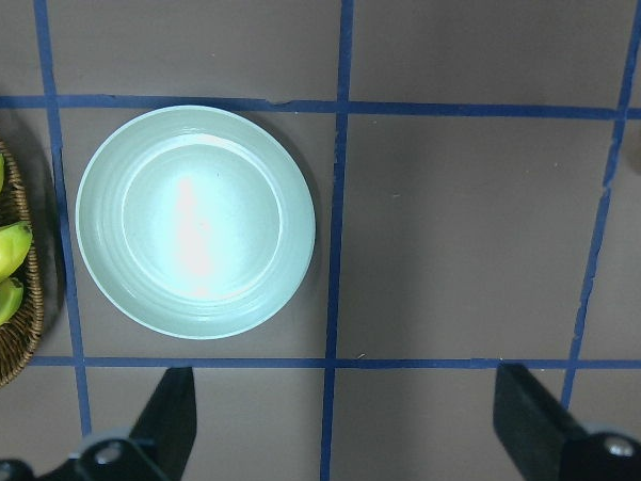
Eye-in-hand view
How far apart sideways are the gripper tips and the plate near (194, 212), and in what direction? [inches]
left: 4.5
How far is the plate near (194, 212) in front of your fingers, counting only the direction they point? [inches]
10.8
